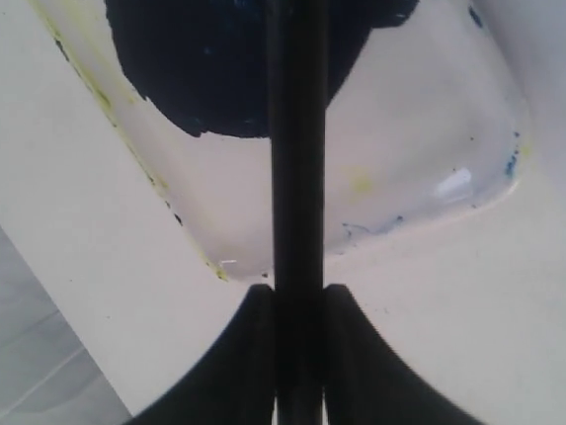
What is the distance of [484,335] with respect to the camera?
0.686 ft

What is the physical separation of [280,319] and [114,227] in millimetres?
278

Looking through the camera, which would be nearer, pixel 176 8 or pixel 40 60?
pixel 176 8

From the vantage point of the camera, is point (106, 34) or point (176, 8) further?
point (106, 34)

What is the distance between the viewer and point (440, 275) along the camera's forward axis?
0.208 m

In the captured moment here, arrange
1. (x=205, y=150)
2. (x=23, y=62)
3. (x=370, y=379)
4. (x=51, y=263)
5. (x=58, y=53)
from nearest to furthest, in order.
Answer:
(x=370, y=379) < (x=205, y=150) < (x=58, y=53) < (x=23, y=62) < (x=51, y=263)

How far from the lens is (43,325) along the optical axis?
0.539 metres

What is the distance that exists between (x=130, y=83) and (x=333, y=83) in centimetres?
12.9

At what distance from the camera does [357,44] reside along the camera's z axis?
6.91 inches

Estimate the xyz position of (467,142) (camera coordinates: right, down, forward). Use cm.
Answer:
(6.5, -2.4, 16.9)

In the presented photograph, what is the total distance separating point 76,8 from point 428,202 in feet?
0.694

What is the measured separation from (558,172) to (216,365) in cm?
13.4

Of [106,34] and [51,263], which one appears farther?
[51,263]

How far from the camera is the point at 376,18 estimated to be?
16.7cm

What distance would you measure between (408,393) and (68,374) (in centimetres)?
54.7

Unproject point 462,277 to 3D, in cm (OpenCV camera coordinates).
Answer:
(7.4, 2.7, 20.2)

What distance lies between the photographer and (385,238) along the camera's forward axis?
20.0cm

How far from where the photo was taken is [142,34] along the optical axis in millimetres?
239

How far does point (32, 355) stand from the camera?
20.56 inches

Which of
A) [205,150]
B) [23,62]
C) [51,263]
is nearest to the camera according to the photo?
[205,150]

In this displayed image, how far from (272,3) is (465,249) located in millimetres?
145

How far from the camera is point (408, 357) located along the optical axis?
0.242 meters

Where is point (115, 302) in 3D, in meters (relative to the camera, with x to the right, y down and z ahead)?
(-0.139, 0.075, 0.413)
